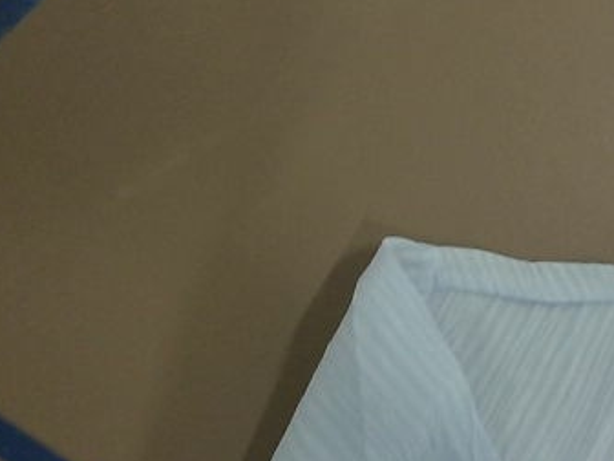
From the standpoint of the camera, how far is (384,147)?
0.32m

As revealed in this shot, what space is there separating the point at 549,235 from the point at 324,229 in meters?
0.09

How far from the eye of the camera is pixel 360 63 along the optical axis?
1.054 feet

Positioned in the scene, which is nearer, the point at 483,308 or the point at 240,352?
the point at 240,352

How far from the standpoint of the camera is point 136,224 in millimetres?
290

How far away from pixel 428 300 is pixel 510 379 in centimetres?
4.3

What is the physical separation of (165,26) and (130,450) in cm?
14.5

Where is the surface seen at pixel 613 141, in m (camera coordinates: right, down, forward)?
(0.126, -0.037, 0.341)

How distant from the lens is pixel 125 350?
0.28m

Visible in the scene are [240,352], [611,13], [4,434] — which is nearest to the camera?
[4,434]

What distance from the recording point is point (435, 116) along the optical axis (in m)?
0.32

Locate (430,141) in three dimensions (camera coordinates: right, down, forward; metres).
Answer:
(0.047, -0.034, 0.322)

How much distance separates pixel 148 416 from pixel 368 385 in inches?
2.91

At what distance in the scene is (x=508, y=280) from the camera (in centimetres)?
31.7

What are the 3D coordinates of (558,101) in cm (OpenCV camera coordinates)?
(10.2, -5.3, 33.9)

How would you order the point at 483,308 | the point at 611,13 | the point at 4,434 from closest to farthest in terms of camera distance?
the point at 4,434 < the point at 483,308 < the point at 611,13

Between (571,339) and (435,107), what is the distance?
4.07 inches

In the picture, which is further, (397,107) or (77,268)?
(397,107)

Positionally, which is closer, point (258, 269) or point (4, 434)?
point (4, 434)

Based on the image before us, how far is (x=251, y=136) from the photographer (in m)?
0.30

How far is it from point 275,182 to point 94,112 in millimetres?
64

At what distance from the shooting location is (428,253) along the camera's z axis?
1.020ft

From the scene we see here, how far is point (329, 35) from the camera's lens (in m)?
0.32
